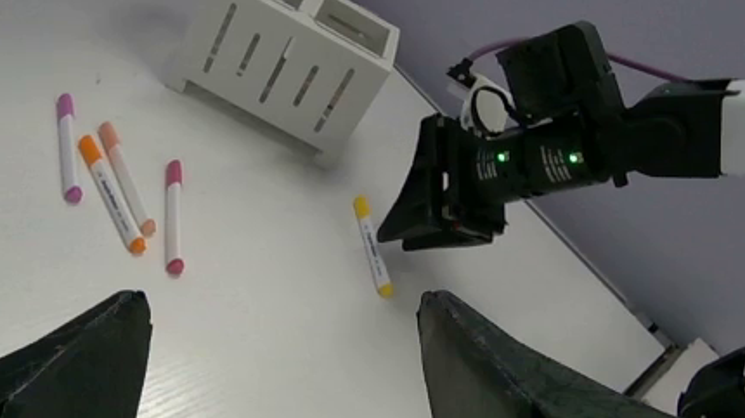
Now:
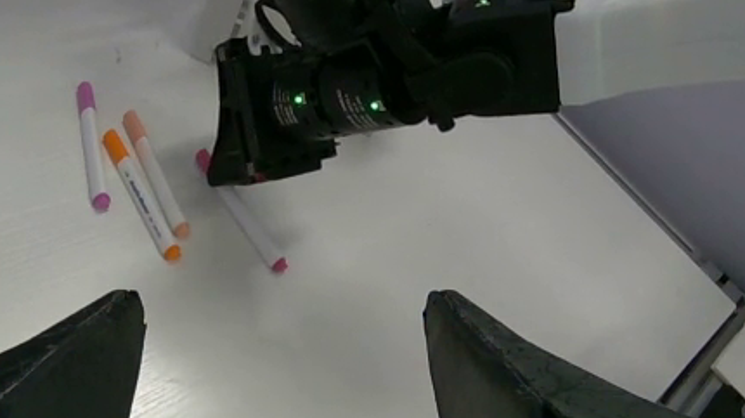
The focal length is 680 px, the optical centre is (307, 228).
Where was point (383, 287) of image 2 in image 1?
[336, 298]
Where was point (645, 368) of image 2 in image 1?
hidden
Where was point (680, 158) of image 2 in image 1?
[612, 216]
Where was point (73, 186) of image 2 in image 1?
[47, 179]
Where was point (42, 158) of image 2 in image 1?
[19, 153]
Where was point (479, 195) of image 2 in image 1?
hidden
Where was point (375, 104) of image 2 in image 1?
moved
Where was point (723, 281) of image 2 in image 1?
[653, 330]
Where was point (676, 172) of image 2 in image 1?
[609, 229]
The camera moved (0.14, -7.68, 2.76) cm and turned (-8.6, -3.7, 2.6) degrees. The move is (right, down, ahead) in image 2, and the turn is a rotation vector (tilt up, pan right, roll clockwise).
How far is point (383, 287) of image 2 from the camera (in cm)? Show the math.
In image 1: (336, 298)
Lens distortion: small
Corrected for the turn = (336, 298) rotated by (8.6, 3.7, -2.6) degrees = (381, 193)
Shift in y = 193 - 287 = -94 px
Pixels from centre = 193 - 228 = -35 px
Depth = (focal length × move down - pixels from centre × move ahead) / shift = (680 × (-7.68) - (-35) × 2.76) / (-94) = (-5222.4 - (-96.6)) / (-94) = -5125.8 / (-94) = 54.5 cm
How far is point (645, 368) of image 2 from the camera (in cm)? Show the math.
In image 1: hidden, so can't triangulate
Depth ≈ 60.6 cm
